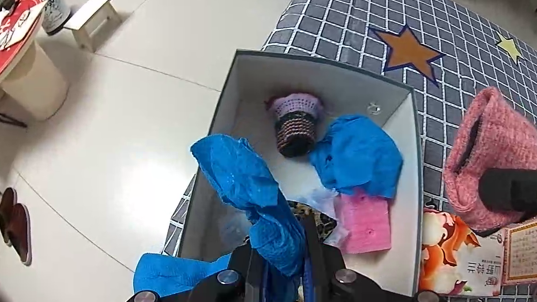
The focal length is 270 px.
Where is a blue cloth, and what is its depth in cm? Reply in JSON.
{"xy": [356, 154], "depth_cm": 26.8}
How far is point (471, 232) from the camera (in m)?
0.24
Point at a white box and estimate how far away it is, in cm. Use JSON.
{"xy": [258, 77], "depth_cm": 29.7}
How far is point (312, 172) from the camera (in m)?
0.32
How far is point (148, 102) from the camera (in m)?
0.96
